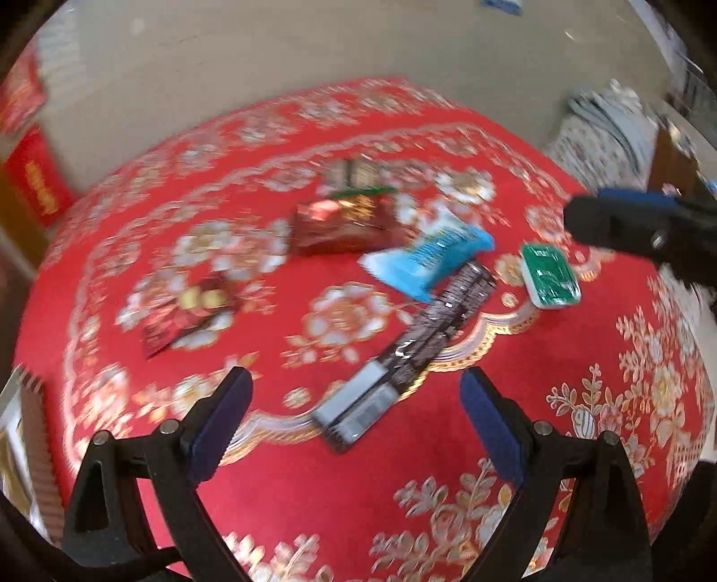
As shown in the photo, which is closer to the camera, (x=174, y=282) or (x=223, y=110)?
(x=174, y=282)

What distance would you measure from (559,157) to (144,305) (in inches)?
50.96

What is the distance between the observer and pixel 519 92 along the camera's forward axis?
23.50 inches

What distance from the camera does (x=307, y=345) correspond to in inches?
6.20

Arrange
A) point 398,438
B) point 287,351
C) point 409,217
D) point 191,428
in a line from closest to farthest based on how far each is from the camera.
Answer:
point 191,428, point 398,438, point 287,351, point 409,217

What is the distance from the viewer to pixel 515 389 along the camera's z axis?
134 millimetres

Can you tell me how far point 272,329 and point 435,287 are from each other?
104 millimetres

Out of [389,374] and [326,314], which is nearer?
[389,374]

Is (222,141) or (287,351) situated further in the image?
(222,141)

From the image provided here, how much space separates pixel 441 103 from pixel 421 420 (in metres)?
0.481

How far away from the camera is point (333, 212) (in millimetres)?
187

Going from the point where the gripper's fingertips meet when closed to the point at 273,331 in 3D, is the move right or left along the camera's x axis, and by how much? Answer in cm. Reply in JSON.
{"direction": "left", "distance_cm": 5.0}

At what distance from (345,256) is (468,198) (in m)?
0.131

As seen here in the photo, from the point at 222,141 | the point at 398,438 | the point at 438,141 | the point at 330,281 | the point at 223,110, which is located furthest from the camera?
the point at 223,110

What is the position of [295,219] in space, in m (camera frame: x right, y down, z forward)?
(-0.044, -0.057, 0.197)

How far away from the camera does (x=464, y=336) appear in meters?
0.155

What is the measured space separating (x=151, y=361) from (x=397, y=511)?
0.182m

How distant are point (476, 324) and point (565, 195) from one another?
221 millimetres

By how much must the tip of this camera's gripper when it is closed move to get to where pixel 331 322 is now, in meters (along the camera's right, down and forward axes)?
(-0.014, -0.019, 0.035)

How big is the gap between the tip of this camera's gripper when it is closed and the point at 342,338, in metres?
0.031

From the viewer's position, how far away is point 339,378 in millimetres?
146

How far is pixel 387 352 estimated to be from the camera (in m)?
0.143

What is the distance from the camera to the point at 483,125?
1.066 ft

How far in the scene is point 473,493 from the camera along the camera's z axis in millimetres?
106

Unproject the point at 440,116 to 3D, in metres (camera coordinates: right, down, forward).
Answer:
(0.130, -0.273, 0.339)

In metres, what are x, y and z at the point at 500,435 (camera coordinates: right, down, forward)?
(0.046, 0.044, 0.070)

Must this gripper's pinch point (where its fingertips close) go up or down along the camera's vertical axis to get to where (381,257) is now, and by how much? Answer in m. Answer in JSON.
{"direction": "up", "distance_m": 0.058}
